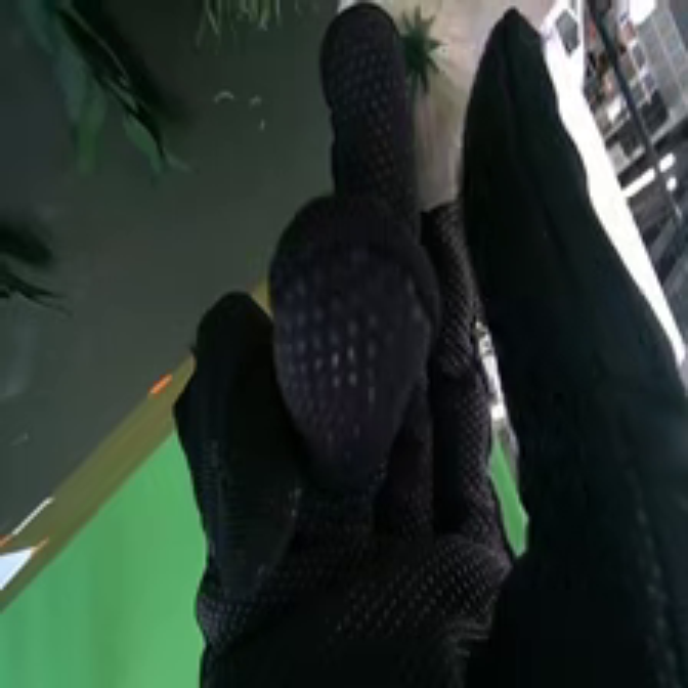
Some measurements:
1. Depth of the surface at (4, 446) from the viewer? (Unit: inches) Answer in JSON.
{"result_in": 7}
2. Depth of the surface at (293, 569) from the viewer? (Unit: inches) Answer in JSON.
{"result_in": 3}
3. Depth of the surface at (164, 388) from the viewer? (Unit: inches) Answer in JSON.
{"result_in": 11}
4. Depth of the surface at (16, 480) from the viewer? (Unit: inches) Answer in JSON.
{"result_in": 8}
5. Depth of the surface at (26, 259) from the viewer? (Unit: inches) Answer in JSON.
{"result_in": 5}
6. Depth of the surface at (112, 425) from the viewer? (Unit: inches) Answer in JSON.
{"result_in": 10}
